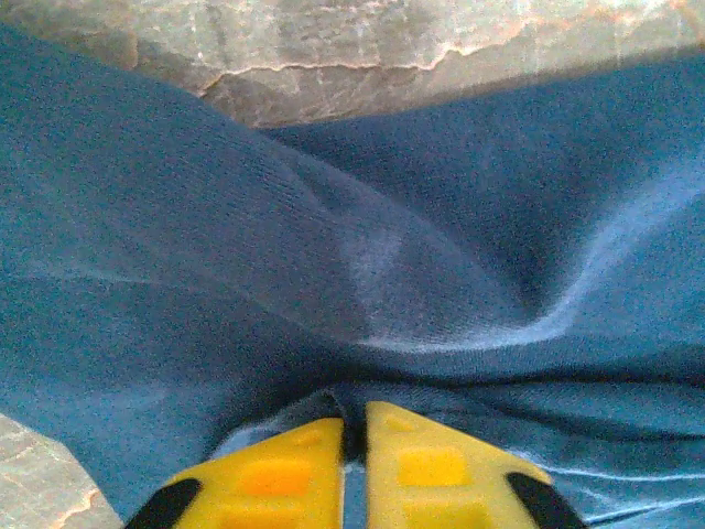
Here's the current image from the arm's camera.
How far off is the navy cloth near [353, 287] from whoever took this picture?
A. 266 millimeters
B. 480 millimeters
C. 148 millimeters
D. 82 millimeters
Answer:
D.
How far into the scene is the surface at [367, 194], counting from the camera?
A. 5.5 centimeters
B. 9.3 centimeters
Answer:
B.
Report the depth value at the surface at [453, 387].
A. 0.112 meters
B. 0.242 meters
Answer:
A.
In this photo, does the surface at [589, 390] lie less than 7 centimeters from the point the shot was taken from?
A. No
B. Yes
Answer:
A.
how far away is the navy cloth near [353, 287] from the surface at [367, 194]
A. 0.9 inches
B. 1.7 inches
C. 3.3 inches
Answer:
A.
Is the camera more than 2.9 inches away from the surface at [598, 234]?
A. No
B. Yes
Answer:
B.
